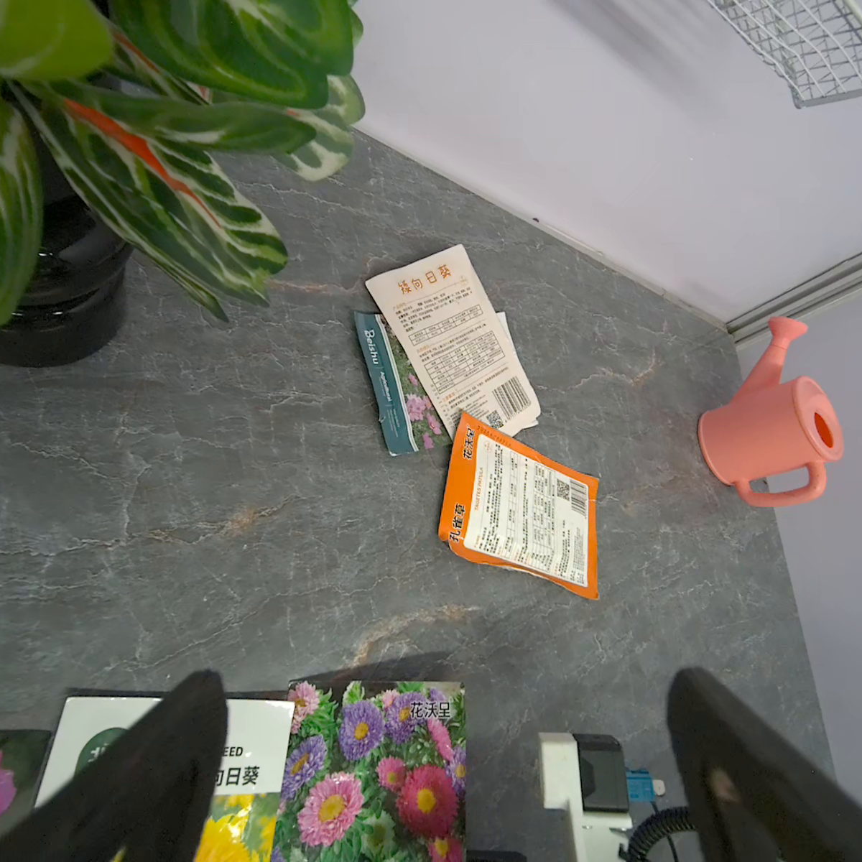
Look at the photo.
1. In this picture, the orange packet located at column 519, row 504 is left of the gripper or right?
right
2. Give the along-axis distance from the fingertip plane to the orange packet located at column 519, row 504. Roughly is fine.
29 cm
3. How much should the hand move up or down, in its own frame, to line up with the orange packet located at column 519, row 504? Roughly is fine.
16 cm down
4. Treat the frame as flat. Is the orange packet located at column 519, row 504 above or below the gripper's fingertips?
above
